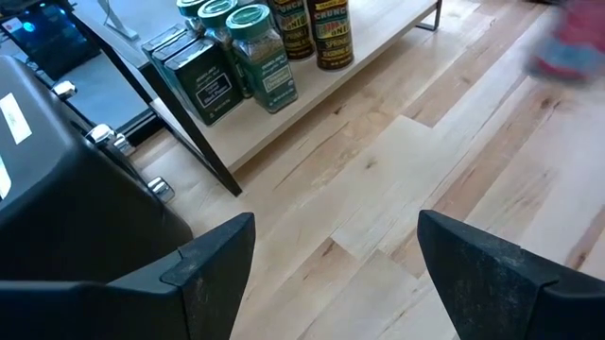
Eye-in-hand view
<question>Seen from the camera, which is farther off, the surface at x=535, y=112 or the surface at x=147, y=119?</question>
<answer>the surface at x=147, y=119</answer>
<question>I need to know which is nearer the camera, the surface at x=502, y=194 or the surface at x=269, y=145.</question>
<answer>the surface at x=502, y=194</answer>
<question>Quick one: depth of the surface at x=47, y=91? [inches] No need to be exact.</question>
<answer>11 in</answer>
<question>Give me the range from the camera to the surface at x=233, y=163. [inches] No need to be exact.</question>
<answer>13 in</answer>
<question>the depth at the surface at x=542, y=26? [inches] No need to be exact.</question>
<answer>17 in</answer>
<question>Estimate the real-world distance between the surface at x=542, y=26 and the surface at x=47, y=91. [inches] No need to be exact.</question>
<answer>24 in</answer>
